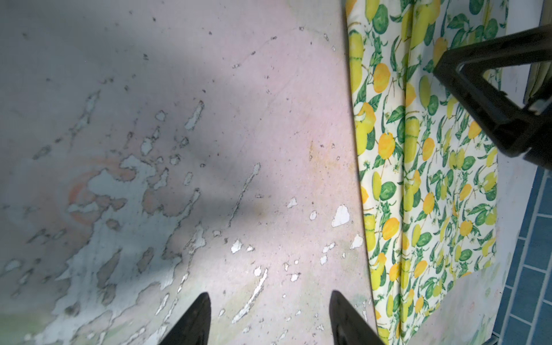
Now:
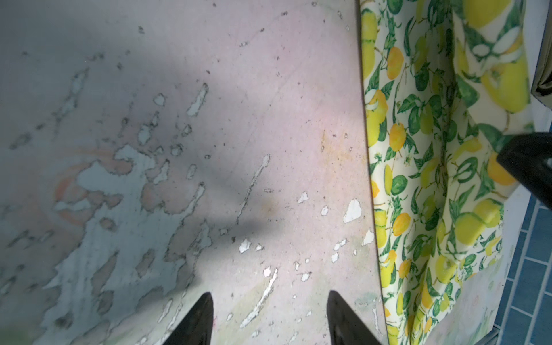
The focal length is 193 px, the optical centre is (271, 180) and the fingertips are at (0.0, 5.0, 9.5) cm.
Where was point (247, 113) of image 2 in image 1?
[239, 126]
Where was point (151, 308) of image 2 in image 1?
[149, 301]
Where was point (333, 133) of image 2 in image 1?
[320, 144]
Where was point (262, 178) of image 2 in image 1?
[253, 185]
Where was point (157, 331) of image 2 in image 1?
[154, 323]
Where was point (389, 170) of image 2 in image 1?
[377, 177]
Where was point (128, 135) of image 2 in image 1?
[132, 146]
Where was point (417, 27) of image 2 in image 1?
[403, 44]
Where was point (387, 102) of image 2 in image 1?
[375, 113]
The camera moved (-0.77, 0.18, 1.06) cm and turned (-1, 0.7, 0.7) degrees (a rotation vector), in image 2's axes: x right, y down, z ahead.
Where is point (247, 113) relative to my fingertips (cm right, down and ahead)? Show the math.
Same point in image 1: (239, 126)
Lens distortion: small
Without the rotation = (239, 126) rotated by (1, -0.7, -0.7) degrees = (236, 123)
Parallax in x = 236 - 247 = -11 px
Pixels from centre = 236 - 271 = -35 px
Depth = (focal length · move right - pixels from centre · move ahead) / parallax = (193 · (-0.77) - (-35) · 1.06) / (-11) = (-148.61 - (-37.1)) / (-11) = -111.51 / (-11) = 10.1 cm
Right of the camera ≈ -1.2 cm
Down from the camera ≈ -3.3 cm
From the fingertips = (right, down, depth) - fingertips = (-1.2, -3.3, 10.1) - (0.0, 5.0, 9.5) = (-1.2, -8.3, 0.6) cm
Between the fingers? no
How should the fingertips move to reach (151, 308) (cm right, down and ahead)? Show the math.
Same point in image 1: (149, 301)
Lens distortion: small
Without the rotation = (149, 301) rotated by (1, -0.7, -0.7) degrees = (148, 299)
Parallax in y = 299 - 308 = -9 px, too small to triangulate
Depth ≈ 9.4 cm
Right of the camera ≈ -5.8 cm
Down from the camera ≈ 5.8 cm
From the fingertips = (right, down, depth) - fingertips = (-5.8, 5.8, 9.4) - (0.0, 5.0, 9.5) = (-5.8, 0.8, -0.1) cm
Between the fingers? no
